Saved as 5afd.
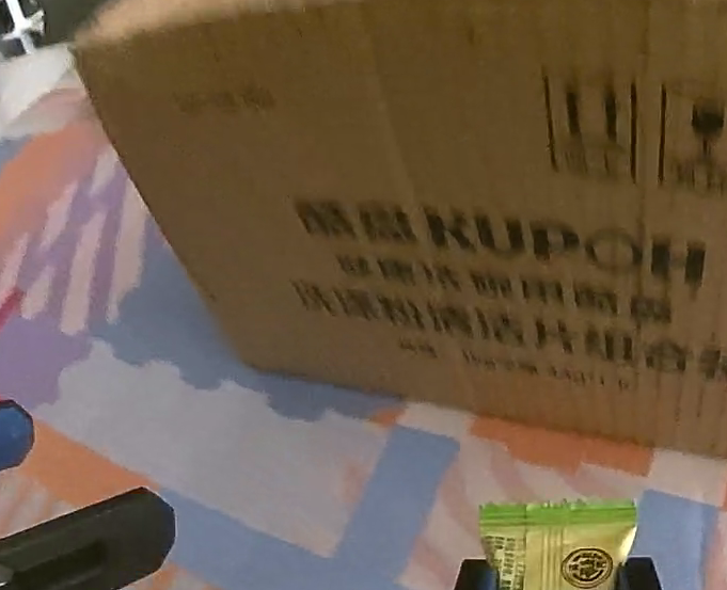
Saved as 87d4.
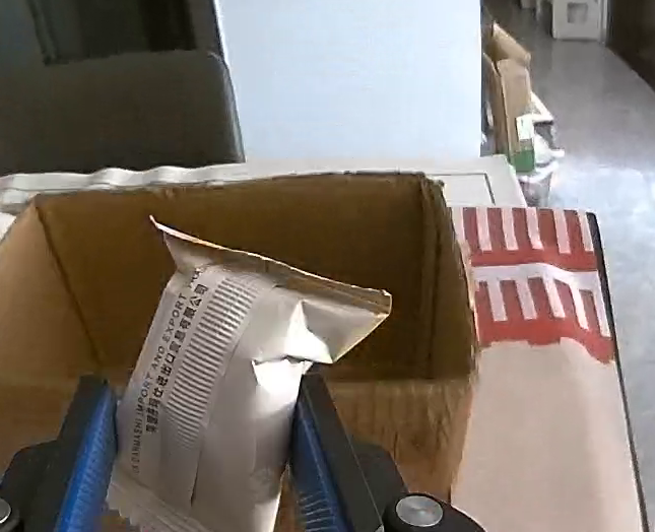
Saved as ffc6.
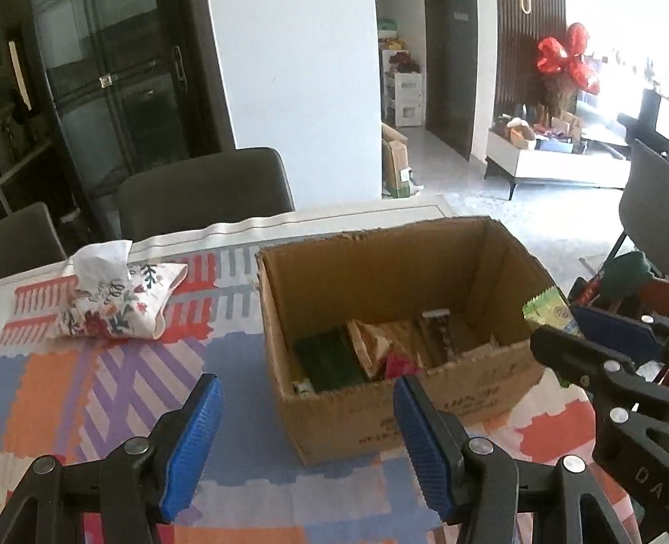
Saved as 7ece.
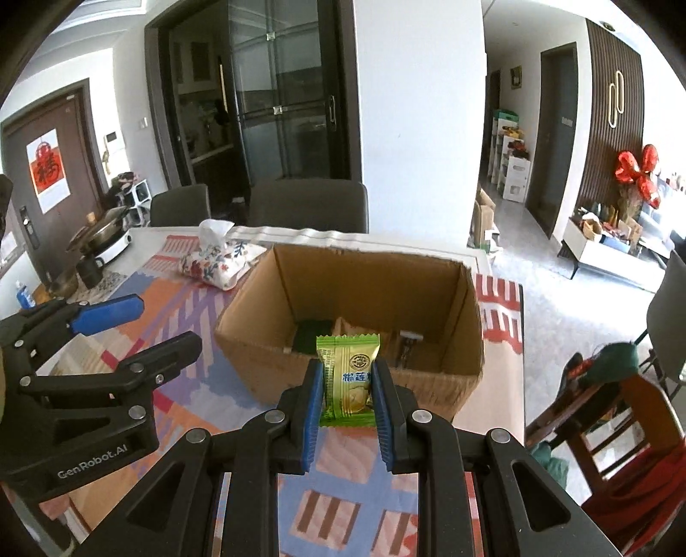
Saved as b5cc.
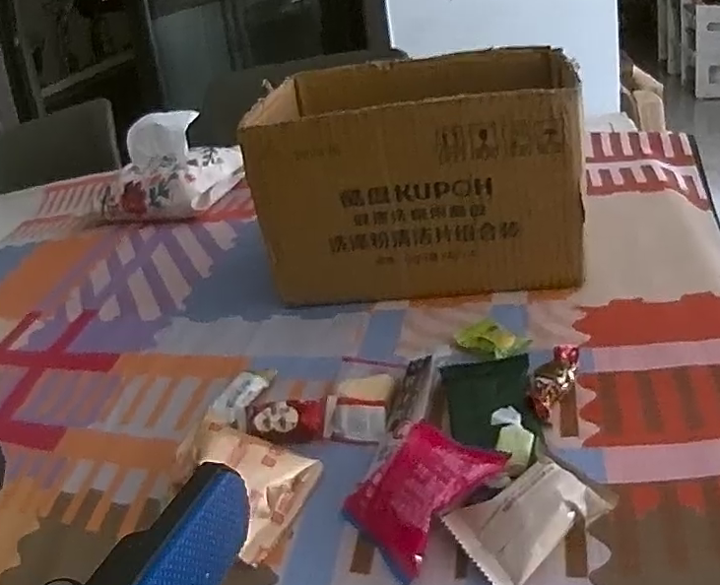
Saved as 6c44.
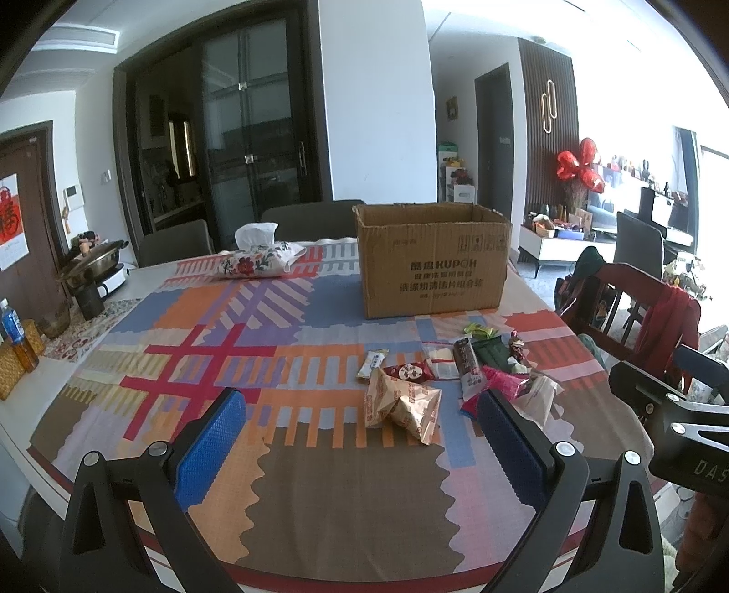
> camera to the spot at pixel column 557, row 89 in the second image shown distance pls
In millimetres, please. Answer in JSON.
{"answer_mm": 2664}
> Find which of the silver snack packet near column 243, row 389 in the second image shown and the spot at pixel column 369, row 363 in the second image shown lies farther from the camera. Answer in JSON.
{"answer": "spot at pixel column 369, row 363 in the second image shown"}
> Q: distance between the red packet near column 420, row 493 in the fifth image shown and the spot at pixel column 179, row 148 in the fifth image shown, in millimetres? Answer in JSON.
{"answer_mm": 573}
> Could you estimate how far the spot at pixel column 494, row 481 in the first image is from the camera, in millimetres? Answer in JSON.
{"answer_mm": 197}
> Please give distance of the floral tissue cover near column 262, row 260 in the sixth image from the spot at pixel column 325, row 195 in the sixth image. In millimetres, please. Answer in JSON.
{"answer_mm": 1021}
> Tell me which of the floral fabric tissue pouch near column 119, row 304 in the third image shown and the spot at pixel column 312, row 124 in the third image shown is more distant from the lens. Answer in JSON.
{"answer": "spot at pixel column 312, row 124 in the third image shown"}
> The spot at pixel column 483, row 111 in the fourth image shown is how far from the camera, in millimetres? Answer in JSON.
{"answer_mm": 868}
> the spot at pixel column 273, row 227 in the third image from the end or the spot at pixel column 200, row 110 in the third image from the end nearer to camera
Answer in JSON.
{"answer": "spot at pixel column 273, row 227 in the third image from the end"}
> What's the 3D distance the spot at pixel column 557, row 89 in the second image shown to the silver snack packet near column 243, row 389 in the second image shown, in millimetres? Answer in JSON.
{"answer_mm": 2892}
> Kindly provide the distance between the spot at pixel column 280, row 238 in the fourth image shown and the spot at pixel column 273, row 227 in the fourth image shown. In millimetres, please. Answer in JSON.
{"answer_mm": 106}
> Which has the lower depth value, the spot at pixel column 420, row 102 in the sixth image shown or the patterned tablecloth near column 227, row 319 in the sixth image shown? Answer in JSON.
{"answer": "patterned tablecloth near column 227, row 319 in the sixth image shown"}
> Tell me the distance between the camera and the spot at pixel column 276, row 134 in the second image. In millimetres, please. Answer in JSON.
{"answer_mm": 1484}
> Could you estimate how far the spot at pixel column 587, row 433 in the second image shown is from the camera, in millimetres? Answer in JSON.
{"answer_mm": 361}
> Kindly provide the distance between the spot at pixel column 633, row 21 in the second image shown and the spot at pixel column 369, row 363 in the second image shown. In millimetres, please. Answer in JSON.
{"answer_mm": 3216}
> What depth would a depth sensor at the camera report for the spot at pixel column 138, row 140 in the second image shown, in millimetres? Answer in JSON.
{"answer_mm": 719}
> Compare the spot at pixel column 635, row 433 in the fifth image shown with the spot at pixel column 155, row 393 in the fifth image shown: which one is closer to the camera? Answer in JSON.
{"answer": "spot at pixel column 635, row 433 in the fifth image shown"}
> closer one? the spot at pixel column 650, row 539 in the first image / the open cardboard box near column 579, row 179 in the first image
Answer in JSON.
{"answer": "open cardboard box near column 579, row 179 in the first image"}
